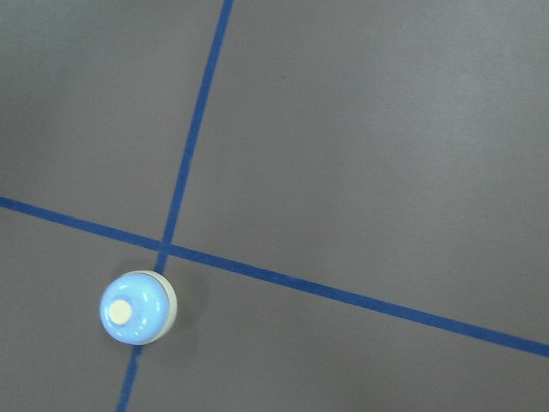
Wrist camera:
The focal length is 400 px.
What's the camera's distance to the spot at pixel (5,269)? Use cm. Seen from the camera, the spot at pixel (5,269) lies at a depth of 39.2 centimeters.
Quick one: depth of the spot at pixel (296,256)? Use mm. The spot at pixel (296,256) has a depth from the camera of 356 millimeters.
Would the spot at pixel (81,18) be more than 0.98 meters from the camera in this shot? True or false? false
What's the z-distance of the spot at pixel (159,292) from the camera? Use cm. The range from the camera to the spot at pixel (159,292) is 34.4 centimeters.
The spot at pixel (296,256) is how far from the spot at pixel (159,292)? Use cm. The direct distance between the spot at pixel (159,292) and the spot at pixel (296,256) works out to 12.4 centimeters.
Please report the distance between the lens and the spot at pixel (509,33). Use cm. The spot at pixel (509,33) has a depth from the camera of 35.9 centimeters.
